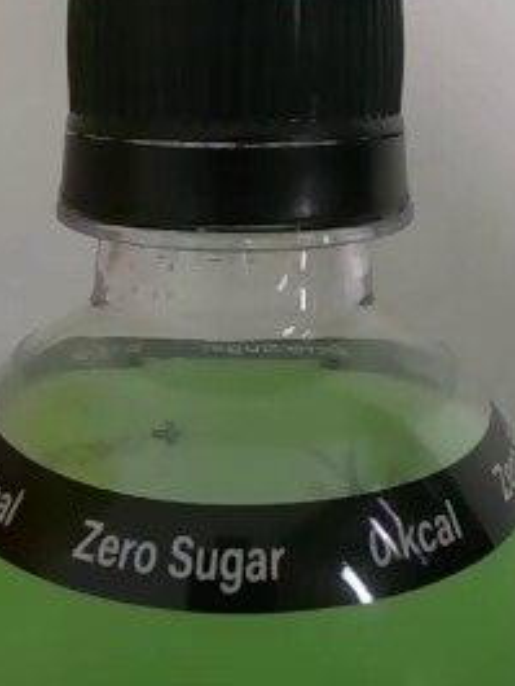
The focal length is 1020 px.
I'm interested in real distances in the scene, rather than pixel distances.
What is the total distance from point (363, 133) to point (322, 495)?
0.033 metres

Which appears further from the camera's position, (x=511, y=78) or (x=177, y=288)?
(x=511, y=78)

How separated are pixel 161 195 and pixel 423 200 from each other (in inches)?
3.39

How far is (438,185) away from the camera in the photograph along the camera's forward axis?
0.168 m

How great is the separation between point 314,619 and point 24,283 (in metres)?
0.109

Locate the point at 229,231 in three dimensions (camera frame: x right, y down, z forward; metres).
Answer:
(-0.003, -0.010, 0.092)

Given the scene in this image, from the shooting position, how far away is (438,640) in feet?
0.290

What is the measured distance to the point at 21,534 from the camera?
0.089m

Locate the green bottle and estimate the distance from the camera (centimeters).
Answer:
(236, 645), 8.4 centimeters

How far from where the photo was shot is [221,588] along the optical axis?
8.4 cm

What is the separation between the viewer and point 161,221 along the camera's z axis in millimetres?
93

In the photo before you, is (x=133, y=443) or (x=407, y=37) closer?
(x=133, y=443)

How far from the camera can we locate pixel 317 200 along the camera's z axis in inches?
3.63

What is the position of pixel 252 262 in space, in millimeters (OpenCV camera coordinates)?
(-1, -8, 94)

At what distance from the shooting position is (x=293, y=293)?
0.314 ft

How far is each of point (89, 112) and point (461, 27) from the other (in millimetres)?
88

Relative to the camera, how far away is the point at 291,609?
3.31 inches
